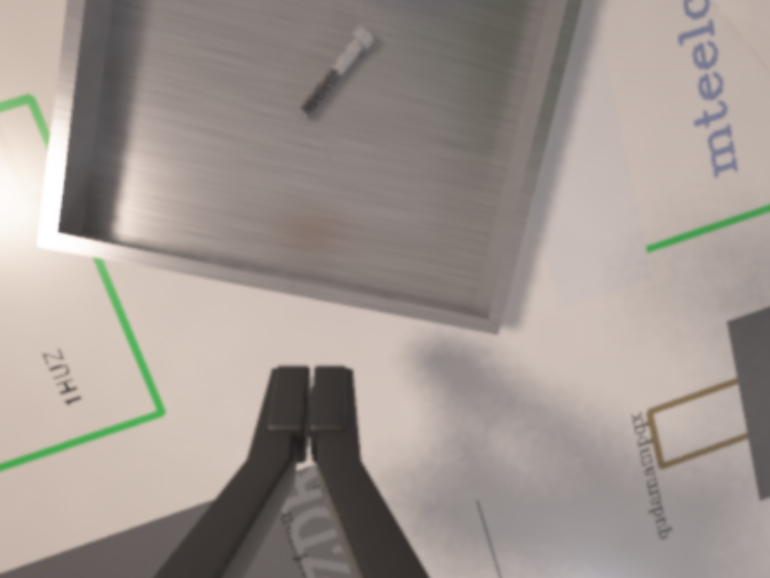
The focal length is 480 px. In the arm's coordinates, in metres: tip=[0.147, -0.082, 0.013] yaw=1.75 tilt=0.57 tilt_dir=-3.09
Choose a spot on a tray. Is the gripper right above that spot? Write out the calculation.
Tray: at (254, 39)
Spot straight below the gripper: (313, 332)
Offset right in the image ~ -0.021 m
Offset up in the image ~ 0.108 m
Image right, in the arm's axes = (cos(yaw), sin(yaw)) = (cos(1.75), sin(1.75)) = (-0.178, 0.984)
Image up, in the arm's axes = (-sin(yaw), cos(yaw)) = (-0.984, -0.178)
Move = offset right * image right + offset up * image up = -0.021 * (-0.178, 0.984) + 0.108 * (-0.984, -0.178) = (-0.103, -0.040) m
Target = tip + move = (0.147, -0.082) + (-0.103, -0.040) = (0.044, -0.122) m
Distance to move = sqrt((-0.103)**2 + (-0.040)**2) = 0.110 m
Lined up (within 0.02 m)? 0.110 >= 0.02, so no
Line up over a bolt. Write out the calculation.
Bolt: at (337, 70)
Spot straight below the gripper: (313, 332)
Offset right in the image ~ 0.008 m
Offset up in the image ~ 0.097 m
Image right, in the arm's axes = (cos(yaw), sin(yaw)) = (cos(1.75), sin(1.75)) = (-0.178, 0.984)
Image up, in the arm's axes = (-sin(yaw), cos(yaw)) = (-0.984, -0.178)
Move = offset right * image right + offset up * image up = 0.008 * (-0.178, 0.984) + 0.097 * (-0.984, -0.178) = (-0.097, -0.009) m
Target = tip + move = (0.147, -0.082) + (-0.097, -0.009) = (0.050, -0.091) m
Distance to move = sqrt((-0.097)**2 + (-0.009)**2) = 0.097 m
Already lined up (within 0.02 m)? 0.097 >= 0.02, so no
